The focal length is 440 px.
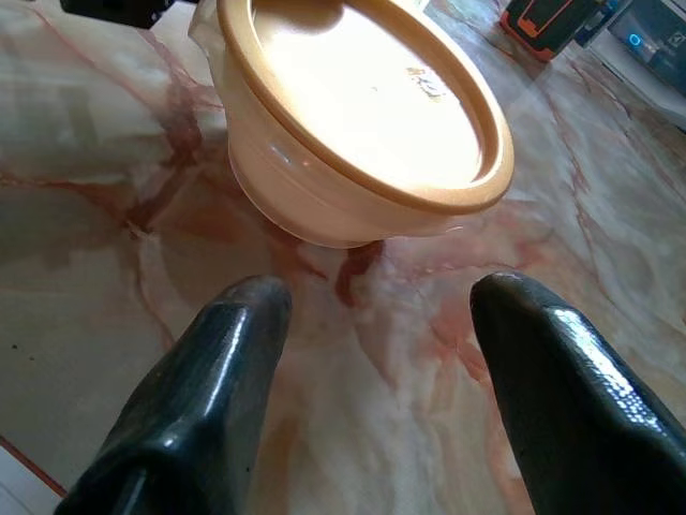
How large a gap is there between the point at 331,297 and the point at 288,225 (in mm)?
32

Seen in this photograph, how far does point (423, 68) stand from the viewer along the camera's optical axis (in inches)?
7.43

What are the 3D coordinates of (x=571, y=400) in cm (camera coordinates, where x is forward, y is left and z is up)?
(6.3, -3.4, -2.2)

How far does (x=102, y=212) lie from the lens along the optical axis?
13.7 cm

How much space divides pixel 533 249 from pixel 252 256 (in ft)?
0.57

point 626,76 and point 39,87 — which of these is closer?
point 39,87

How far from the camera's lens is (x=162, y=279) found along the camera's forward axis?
13.4 cm

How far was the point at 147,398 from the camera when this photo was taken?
61 mm

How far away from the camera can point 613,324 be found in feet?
0.81

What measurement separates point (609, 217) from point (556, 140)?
0.08m

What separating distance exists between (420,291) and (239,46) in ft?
0.39

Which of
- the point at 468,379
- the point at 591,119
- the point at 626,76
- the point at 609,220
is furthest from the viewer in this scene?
the point at 626,76

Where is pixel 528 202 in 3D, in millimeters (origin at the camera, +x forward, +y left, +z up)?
(280, -123, 34)

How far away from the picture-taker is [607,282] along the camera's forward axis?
270mm

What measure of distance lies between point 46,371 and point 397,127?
0.13 metres

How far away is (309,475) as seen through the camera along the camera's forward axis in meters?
0.12

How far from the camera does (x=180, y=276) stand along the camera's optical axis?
0.452 feet

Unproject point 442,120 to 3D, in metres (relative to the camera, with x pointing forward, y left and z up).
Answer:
(0.175, -0.041, 0.055)

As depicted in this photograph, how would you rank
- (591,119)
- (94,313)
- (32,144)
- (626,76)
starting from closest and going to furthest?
(94,313) < (32,144) < (591,119) < (626,76)

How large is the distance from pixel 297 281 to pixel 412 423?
0.06 meters

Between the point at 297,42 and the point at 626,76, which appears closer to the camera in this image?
the point at 297,42

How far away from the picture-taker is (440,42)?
0.630ft

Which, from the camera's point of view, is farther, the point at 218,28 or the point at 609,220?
the point at 609,220
